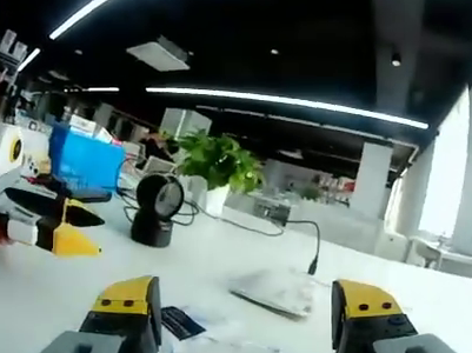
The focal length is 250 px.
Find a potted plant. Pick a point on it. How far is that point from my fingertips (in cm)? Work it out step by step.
Where the fingertips would meet: at (277, 263), depth ≈ 12.8 cm
Potted plant: at (215, 159), depth ≈ 91.6 cm
Ahead = object depth - fingertip depth = 91.6 - 12.8 = 78.8 cm
Right of the fingertips ≈ -16.0 cm
Down from the fingertips ≈ -6.5 cm
Total distance = √(ahead² + right² + down²) = √(78.8² + (-16.0)² + (-6.5)²) = 80.7 cm
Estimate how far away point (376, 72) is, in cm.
289.0
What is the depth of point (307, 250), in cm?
77.5
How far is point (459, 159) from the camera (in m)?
2.33
